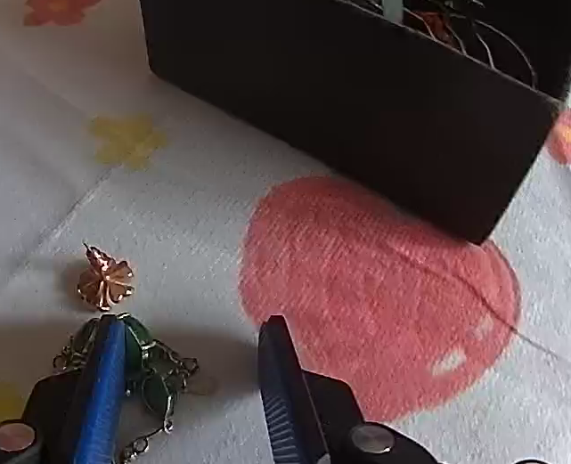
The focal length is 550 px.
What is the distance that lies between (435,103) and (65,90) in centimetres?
12.6

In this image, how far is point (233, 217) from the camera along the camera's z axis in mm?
153

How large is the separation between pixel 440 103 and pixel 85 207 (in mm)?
101

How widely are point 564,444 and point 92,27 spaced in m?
0.22

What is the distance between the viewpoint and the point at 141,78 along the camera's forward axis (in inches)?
7.24

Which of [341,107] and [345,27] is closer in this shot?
[345,27]

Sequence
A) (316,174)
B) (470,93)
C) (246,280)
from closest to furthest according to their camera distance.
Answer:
(470,93) < (246,280) < (316,174)

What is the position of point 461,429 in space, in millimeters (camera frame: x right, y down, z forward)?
(45, 48, 124)

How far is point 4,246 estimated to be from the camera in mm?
140

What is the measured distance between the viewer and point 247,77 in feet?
0.52

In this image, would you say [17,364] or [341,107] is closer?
[17,364]

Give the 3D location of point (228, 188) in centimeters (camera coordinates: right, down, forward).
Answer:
(-1.7, -1.3, 15.9)

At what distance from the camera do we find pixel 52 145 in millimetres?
163

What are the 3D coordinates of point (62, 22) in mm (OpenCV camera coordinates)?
(-90, -87, 201)

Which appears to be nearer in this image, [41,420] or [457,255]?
[41,420]

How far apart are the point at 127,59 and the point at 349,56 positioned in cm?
9.7

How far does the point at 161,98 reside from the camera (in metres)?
0.18

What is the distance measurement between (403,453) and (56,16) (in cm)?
21.0

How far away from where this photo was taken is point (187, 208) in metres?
0.15

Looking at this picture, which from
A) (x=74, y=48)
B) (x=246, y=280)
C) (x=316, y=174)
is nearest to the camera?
(x=246, y=280)

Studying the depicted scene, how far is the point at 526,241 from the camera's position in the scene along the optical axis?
0.518ft

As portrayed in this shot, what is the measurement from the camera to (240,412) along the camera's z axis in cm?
12.3
